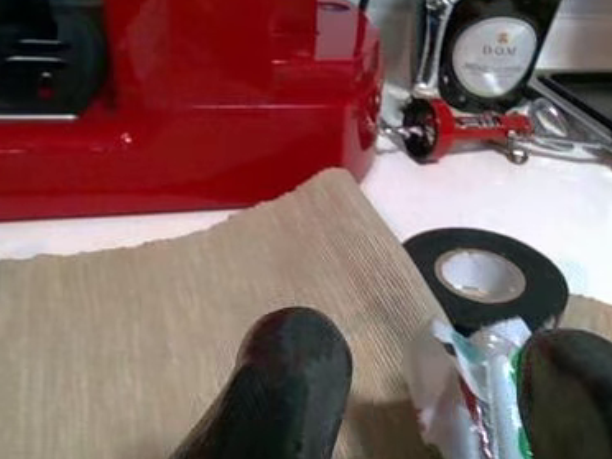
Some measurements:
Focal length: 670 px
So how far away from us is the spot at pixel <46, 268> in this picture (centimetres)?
28.9
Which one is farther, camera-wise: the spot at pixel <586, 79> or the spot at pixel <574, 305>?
spot at pixel <586, 79>
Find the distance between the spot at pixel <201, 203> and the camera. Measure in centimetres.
33.5
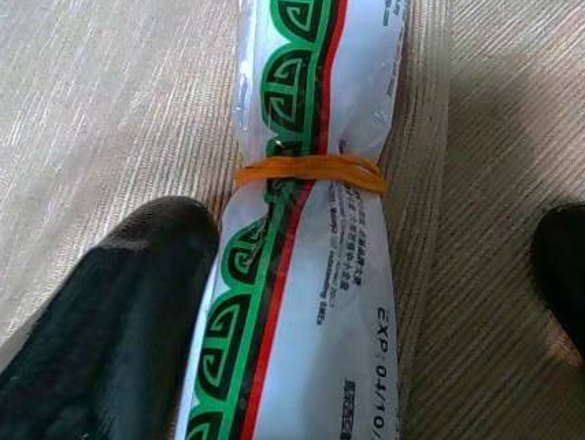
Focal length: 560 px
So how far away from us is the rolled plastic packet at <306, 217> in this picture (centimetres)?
8.5
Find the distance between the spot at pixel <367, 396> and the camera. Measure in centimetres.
7.7
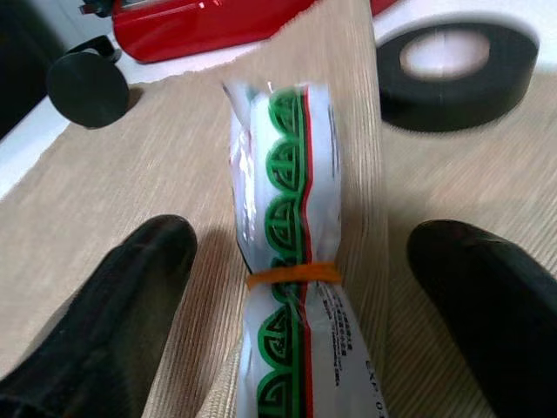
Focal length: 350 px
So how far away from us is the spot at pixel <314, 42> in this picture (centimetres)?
19.2
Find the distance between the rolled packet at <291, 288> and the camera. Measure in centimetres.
7.8
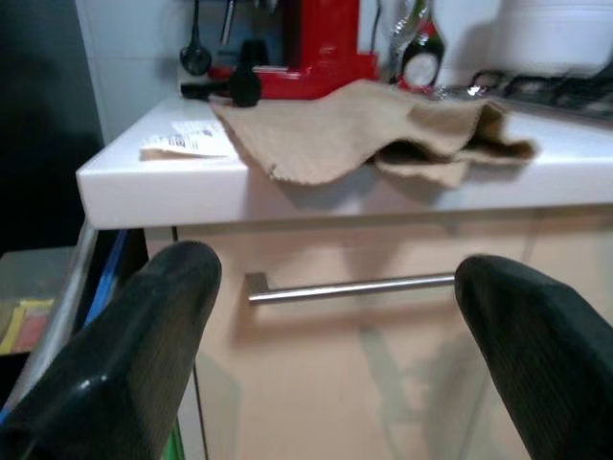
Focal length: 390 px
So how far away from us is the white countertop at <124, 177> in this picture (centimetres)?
22.6
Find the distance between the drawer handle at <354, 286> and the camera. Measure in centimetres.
27.5
